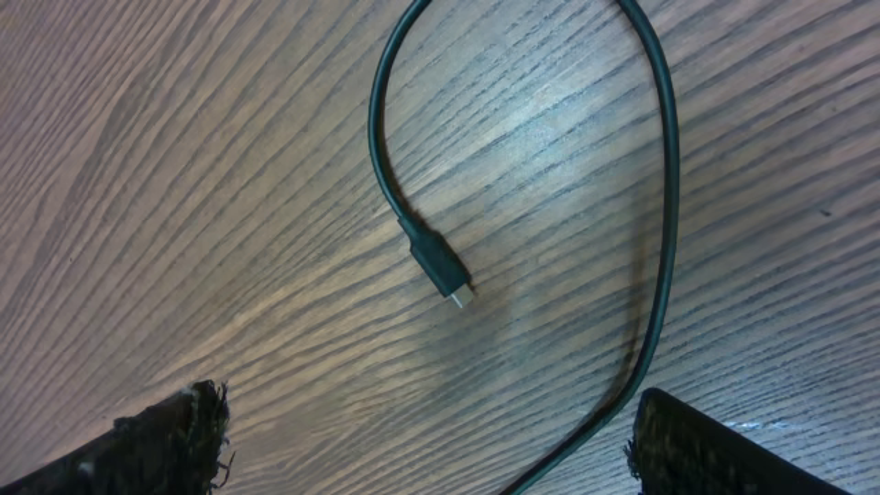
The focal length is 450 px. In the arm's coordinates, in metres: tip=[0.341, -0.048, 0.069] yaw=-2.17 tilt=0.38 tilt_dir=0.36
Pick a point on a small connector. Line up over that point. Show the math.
Small connector: pixel (444, 268)
Where the gripper would land: (502, 297)
Gap right in the image ≈ -0.023 m
Gap up in the image ≈ 0.010 m
Image right, in the arm's axes = (cos(yaw), sin(yaw)) = (cos(-2.17), sin(-2.17)) = (-0.564, -0.826)
Image up, in the arm's axes = (-sin(yaw), cos(yaw)) = (0.826, -0.564)
Move = gap right × image right + gap up × image up = -0.023 × (-0.564, -0.826) + 0.010 × (0.826, -0.564) = (0.021, 0.013) m
New position = tip + move = (0.341, -0.048) + (0.021, 0.013) = (0.362, -0.035) m
Length of the move = √(0.021² + 0.013²) = 0.025 m
Lined up before the move (within 0.02 m)? 0.025 ≥ 0.02, so no
